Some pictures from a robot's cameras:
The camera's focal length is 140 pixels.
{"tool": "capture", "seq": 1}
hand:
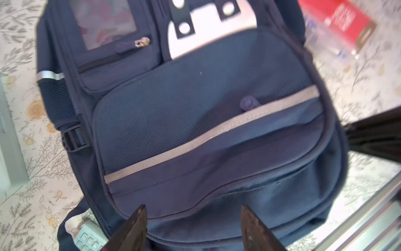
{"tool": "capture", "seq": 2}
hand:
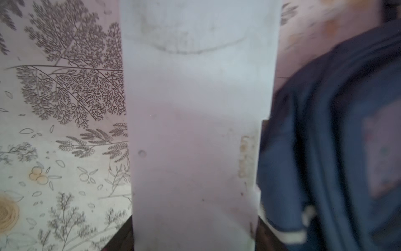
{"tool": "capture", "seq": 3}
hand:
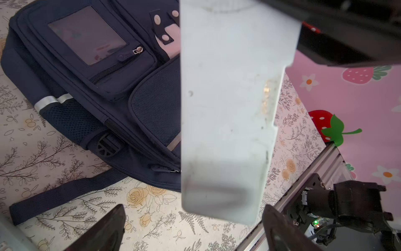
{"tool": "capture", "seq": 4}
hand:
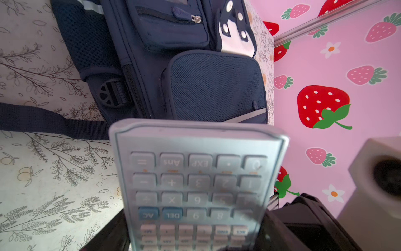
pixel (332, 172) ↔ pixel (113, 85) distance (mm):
777
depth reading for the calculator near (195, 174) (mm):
62
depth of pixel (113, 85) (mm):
166
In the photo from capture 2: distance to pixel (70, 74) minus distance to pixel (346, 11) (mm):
-30
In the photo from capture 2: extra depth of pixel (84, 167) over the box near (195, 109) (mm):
78
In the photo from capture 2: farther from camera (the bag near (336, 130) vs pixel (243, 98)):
bag near (336, 130)
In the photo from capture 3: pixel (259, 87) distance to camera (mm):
70
